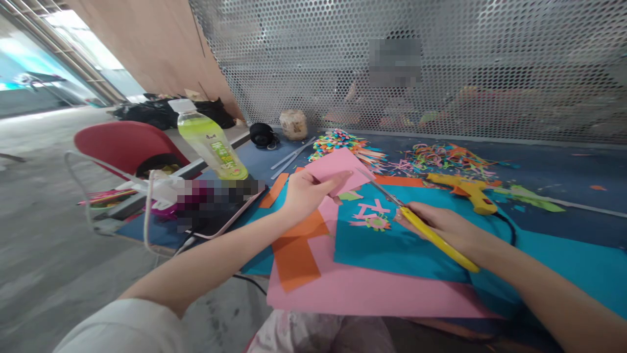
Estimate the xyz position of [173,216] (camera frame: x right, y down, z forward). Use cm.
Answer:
(-25.7, 9.3, 27.6)

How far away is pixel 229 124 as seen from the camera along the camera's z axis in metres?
2.878

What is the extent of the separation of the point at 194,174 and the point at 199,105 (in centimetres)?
296.1

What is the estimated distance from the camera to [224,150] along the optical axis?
30.3cm

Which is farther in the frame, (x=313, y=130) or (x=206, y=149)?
(x=313, y=130)

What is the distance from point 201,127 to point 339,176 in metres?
0.252

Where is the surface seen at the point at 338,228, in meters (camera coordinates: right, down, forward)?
(0.037, 0.112, 0.255)

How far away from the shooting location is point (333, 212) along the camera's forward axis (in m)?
0.288

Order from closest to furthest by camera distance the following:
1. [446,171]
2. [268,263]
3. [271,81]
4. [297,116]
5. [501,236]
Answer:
[268,263] → [501,236] → [446,171] → [297,116] → [271,81]

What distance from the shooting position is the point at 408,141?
51.9 cm

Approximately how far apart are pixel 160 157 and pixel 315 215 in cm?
110.4

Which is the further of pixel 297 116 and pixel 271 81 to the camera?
pixel 271 81

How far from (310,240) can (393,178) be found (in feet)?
0.843

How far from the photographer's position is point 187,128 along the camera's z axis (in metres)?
0.252

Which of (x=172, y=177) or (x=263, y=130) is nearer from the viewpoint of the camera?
(x=172, y=177)

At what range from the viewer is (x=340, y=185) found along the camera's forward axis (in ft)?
0.717

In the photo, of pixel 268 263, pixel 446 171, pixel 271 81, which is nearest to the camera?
pixel 268 263

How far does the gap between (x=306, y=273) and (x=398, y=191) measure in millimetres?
258

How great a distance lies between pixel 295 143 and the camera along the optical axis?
20.59 inches

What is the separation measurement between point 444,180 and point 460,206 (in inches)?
2.92

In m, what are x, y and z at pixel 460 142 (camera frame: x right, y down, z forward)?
(0.475, -0.154, 0.507)

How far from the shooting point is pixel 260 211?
0.297 m

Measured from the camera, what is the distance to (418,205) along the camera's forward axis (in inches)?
8.68
